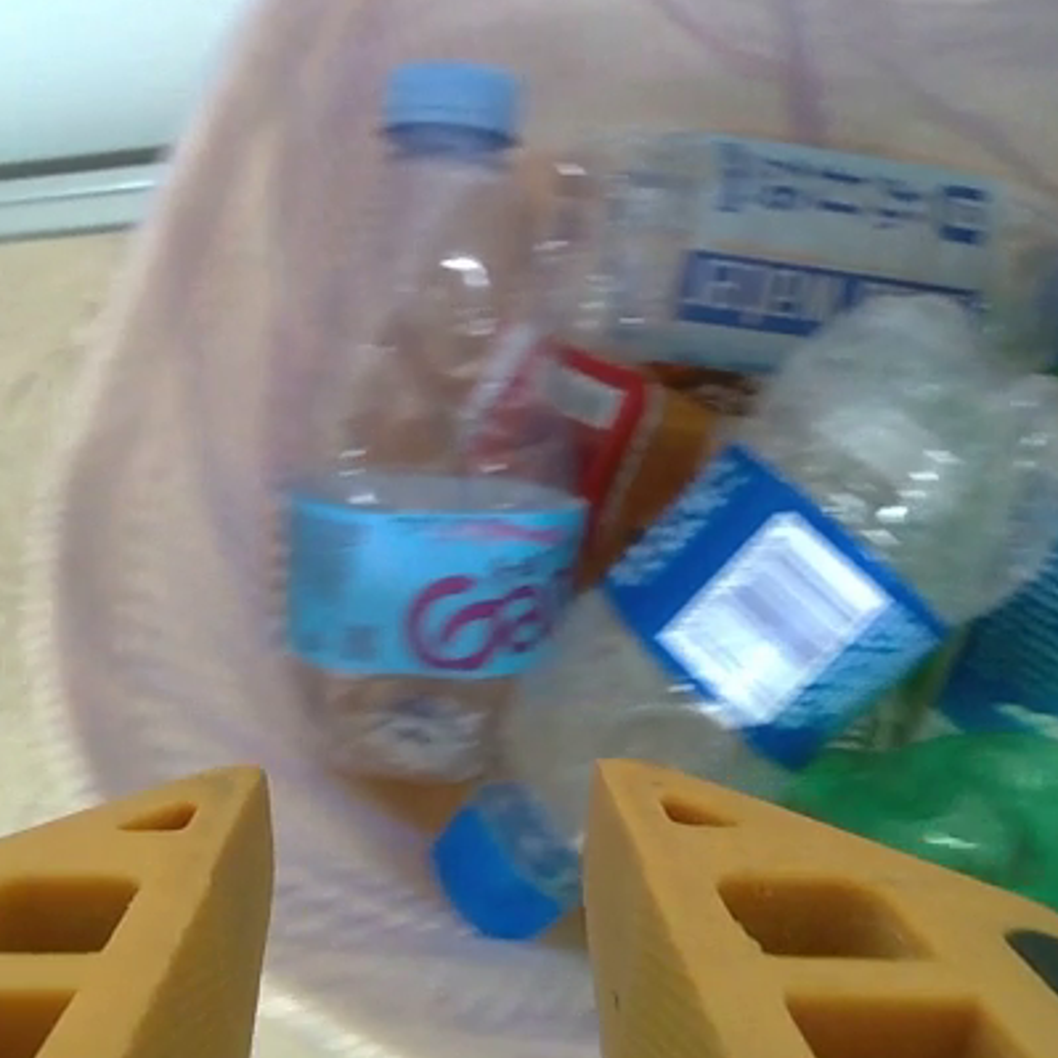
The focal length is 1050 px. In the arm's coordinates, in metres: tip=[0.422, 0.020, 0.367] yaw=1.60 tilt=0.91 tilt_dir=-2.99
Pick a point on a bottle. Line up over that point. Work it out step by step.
Bottle: at (897, 481)
Going straight down, the gripper lands at: (534, 866)
Gap right in the picture ≈ 0.072 m
Gap up in the picture ≈ 0.065 m
Picture right, in the arm's axes = (cos(yaw), sin(yaw)) = (cos(1.60), sin(1.60)) = (-0.029, 1.000)
Picture up, in the arm's axes = (-sin(yaw), cos(yaw)) = (-1.000, -0.029)
Move = gap right × picture right + gap up × picture up = 0.072 × (-0.029, 1.000) + 0.065 × (-1.000, -0.029) = (-0.067, 0.070) m
New position = tip + move = (0.422, 0.020) + (-0.067, 0.070) = (0.355, 0.090) m
Length of the move = √((-0.067)² + 0.070²) = 0.097 m
Lined up before the move (within 0.02 m)? 0.097 ≥ 0.02, so no
